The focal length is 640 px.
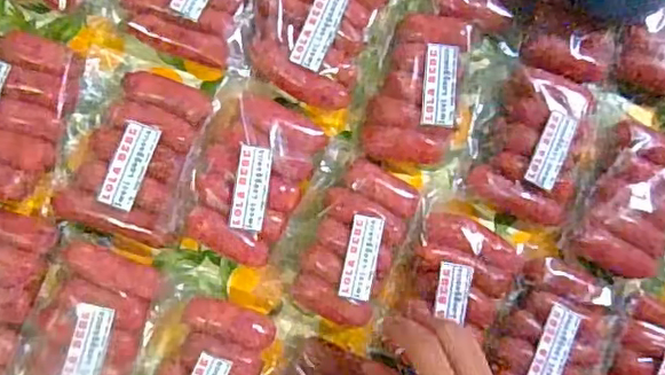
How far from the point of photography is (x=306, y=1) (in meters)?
0.536

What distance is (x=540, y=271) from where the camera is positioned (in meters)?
0.563

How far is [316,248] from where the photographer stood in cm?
52.8

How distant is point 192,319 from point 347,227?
0.145 metres

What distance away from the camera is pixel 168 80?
21.06 inches

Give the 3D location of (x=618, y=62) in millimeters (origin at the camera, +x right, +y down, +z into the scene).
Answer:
(261, -115, 583)

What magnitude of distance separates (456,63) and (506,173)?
10.6 centimetres

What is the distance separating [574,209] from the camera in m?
0.564

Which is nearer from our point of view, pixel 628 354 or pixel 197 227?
pixel 197 227

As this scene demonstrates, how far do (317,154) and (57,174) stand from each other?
211 millimetres

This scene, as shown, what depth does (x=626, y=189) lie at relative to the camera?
0.569 m

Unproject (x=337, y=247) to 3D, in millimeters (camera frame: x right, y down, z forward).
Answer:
(3, 48, 526)

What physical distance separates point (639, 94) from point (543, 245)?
17.1 cm

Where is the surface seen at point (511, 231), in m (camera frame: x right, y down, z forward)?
(0.159, 0.038, 0.577)

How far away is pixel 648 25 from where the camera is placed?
579 mm

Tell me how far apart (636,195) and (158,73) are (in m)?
0.428

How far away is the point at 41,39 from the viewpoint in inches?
20.27

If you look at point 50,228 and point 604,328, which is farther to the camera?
point 604,328

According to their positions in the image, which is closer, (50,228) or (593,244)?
(50,228)

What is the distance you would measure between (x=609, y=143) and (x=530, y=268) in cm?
13.2

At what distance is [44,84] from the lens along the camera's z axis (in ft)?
1.645
